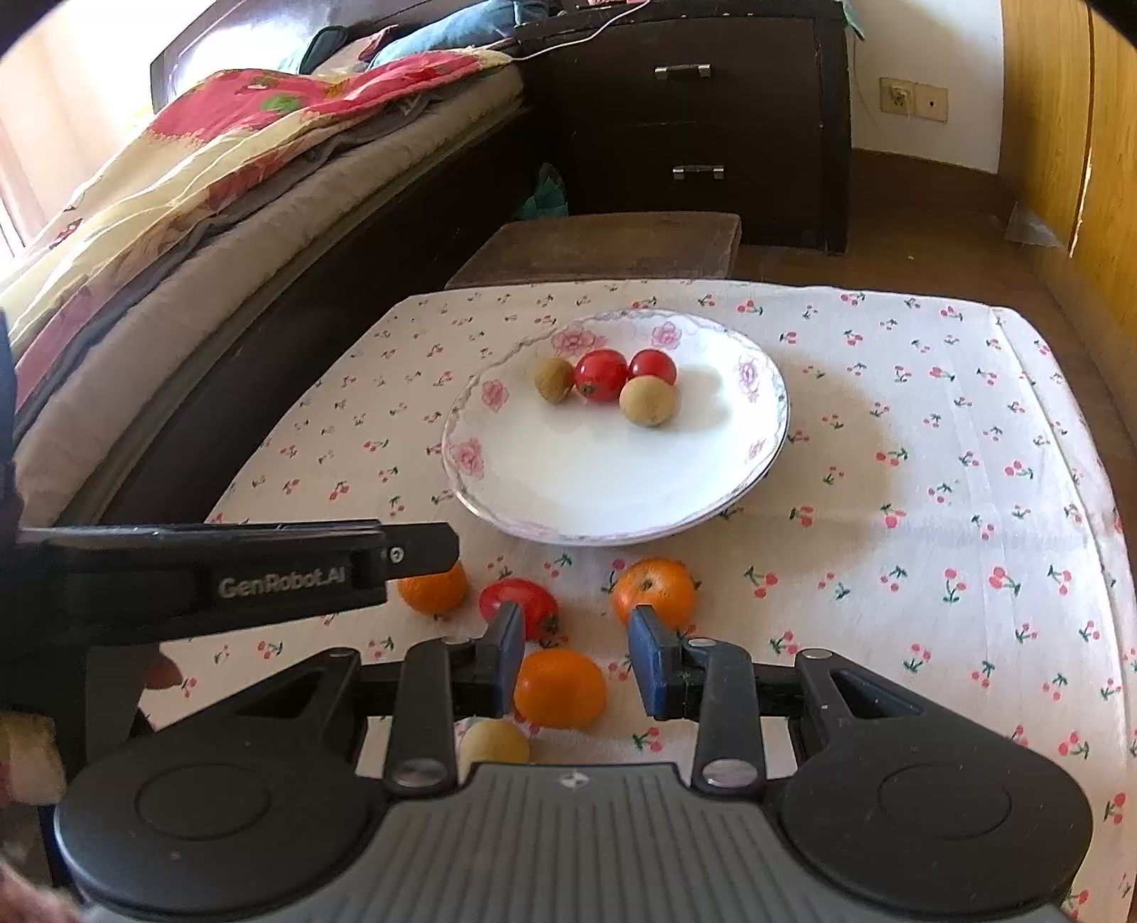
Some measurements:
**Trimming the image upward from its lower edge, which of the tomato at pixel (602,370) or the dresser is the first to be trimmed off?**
The tomato

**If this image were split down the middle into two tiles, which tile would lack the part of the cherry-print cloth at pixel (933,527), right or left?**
Left

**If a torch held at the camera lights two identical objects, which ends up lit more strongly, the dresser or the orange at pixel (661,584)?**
The orange

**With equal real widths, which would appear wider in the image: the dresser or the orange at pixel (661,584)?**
The orange

